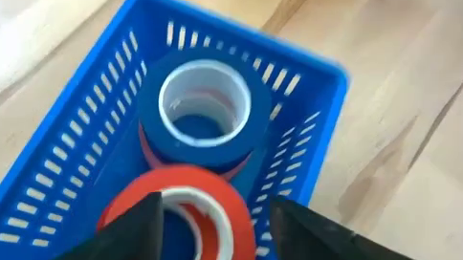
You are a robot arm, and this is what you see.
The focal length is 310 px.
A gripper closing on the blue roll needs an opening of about 7.1 cm.
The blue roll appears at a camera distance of 18.4 cm.
